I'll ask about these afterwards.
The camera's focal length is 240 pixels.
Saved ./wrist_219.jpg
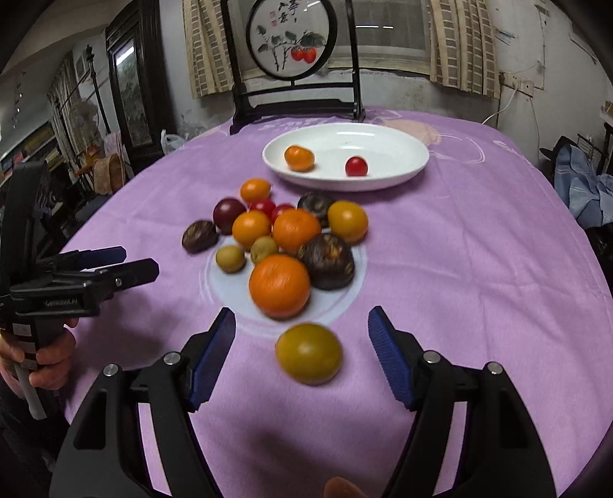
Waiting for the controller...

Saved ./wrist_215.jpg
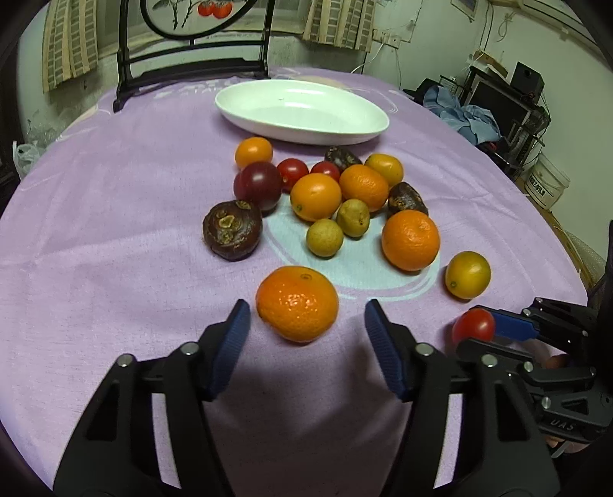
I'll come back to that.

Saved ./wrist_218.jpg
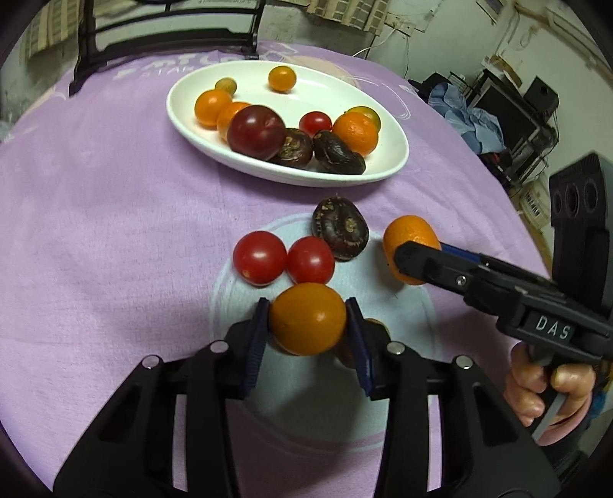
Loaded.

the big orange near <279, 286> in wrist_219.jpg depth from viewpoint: 0.16 meters
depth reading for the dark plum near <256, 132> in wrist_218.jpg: 0.13 meters
